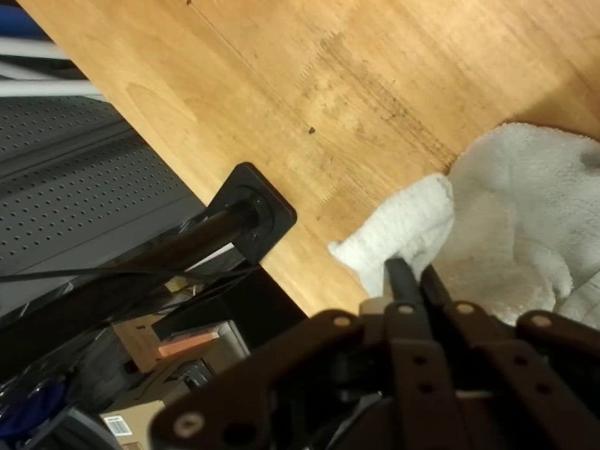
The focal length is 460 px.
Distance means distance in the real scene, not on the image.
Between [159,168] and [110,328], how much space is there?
4.411 ft

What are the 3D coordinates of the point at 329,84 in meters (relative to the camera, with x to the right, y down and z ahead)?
(0.023, -0.111, 0.361)

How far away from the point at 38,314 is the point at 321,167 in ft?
0.759

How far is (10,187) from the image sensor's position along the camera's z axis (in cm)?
100.9

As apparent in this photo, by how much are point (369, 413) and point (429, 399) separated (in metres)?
0.014

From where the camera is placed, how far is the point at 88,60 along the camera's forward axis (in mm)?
493

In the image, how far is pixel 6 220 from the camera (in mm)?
975

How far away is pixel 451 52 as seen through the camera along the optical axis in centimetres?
30.6

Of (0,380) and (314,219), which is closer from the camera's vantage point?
(0,380)

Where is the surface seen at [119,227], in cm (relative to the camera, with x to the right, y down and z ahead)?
(-43.7, 0.7, 113.8)

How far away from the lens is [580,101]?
277 mm

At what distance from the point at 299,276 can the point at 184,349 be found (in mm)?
837

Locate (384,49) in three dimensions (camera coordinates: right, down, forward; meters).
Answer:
(0.061, -0.126, 0.328)

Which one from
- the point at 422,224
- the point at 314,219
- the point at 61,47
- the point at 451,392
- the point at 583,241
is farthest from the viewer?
the point at 61,47

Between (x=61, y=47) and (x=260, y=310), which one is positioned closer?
(x=61, y=47)

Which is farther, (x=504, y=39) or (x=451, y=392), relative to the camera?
(x=504, y=39)

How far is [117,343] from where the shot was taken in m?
2.367

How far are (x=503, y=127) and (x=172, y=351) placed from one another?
3.652ft

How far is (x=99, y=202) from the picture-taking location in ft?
3.720

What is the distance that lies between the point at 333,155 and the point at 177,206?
966 mm

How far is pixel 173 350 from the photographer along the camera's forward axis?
1.218 metres

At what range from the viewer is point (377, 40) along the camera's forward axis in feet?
1.077

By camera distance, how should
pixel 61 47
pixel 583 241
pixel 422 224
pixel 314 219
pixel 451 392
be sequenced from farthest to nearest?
pixel 61 47, pixel 314 219, pixel 583 241, pixel 422 224, pixel 451 392
